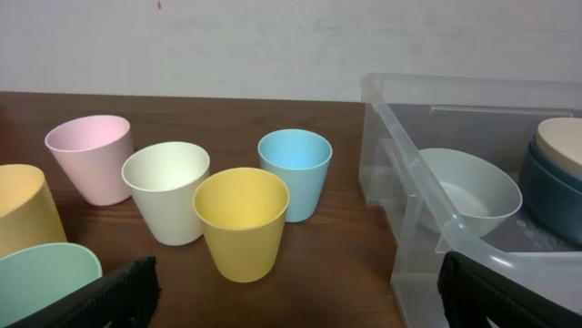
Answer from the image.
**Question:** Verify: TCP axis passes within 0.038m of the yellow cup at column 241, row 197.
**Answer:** No.

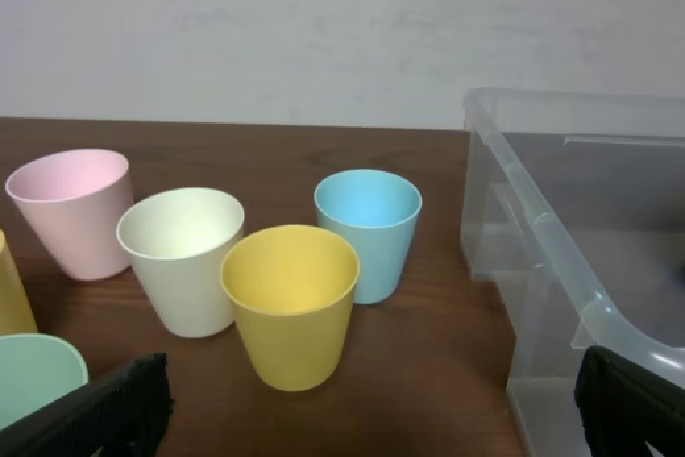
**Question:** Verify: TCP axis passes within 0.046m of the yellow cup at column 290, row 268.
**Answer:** No.

